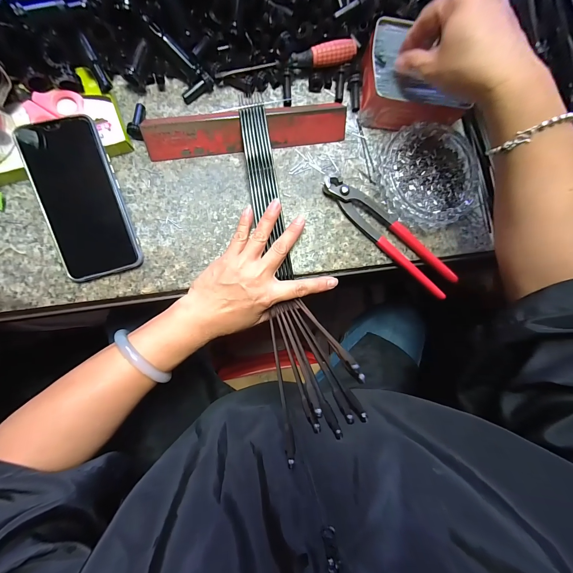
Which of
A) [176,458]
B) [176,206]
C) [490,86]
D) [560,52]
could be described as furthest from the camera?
[560,52]

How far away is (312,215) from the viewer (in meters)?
0.327

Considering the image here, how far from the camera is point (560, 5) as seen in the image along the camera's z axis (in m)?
0.351

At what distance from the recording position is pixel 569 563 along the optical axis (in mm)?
143

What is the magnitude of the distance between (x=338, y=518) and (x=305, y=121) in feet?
1.244

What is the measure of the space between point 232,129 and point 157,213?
0.127m

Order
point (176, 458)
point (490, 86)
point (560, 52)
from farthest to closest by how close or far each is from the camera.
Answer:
point (560, 52)
point (176, 458)
point (490, 86)

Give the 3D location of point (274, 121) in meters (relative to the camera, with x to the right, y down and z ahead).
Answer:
(-0.014, -0.190, 0.311)

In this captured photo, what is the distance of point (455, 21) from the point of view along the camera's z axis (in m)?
0.222

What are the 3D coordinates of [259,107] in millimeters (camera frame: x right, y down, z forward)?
(-30, -194, 294)

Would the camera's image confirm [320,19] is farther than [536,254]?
Yes

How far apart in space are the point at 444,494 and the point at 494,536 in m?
0.030

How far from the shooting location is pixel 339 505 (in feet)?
0.646

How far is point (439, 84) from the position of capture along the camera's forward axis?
250 mm

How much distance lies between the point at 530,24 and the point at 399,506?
57.9 centimetres

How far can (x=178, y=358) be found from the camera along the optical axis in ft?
0.882

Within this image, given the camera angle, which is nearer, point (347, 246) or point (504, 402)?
point (504, 402)

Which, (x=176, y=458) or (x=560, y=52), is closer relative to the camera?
(x=176, y=458)

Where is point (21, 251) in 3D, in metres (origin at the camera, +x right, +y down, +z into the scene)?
(-0.281, -0.037, 0.287)

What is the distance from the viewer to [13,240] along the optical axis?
0.944ft

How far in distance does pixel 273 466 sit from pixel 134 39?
1.503ft

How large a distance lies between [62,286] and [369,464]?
347 millimetres

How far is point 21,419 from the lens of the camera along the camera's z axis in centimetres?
22.2
